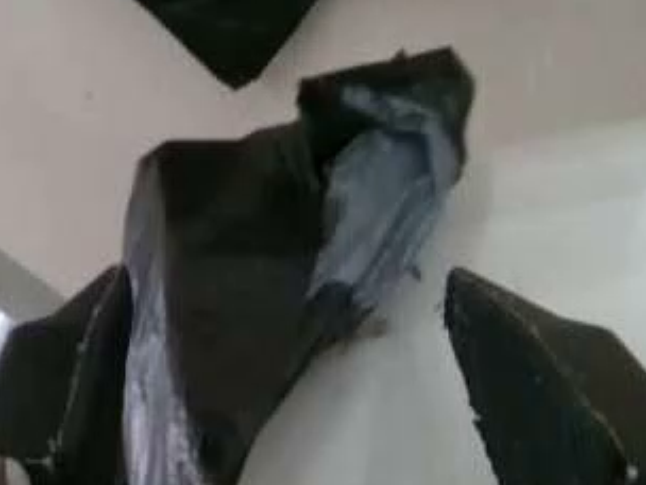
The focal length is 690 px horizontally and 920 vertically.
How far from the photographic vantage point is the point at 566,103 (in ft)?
1.978

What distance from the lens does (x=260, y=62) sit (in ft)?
1.927

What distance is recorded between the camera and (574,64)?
580 mm

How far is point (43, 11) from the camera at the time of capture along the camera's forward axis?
60.1 cm

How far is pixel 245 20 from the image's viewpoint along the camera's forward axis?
558 mm

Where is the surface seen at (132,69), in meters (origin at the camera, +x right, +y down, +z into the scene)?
(-0.178, -0.121, 0.633)

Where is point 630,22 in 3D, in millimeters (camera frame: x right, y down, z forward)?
(219, -119, 554)

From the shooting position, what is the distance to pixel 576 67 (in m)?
0.581

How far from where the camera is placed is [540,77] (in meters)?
0.590

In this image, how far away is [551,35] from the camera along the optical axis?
566 millimetres

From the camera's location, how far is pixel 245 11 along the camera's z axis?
55.1 cm
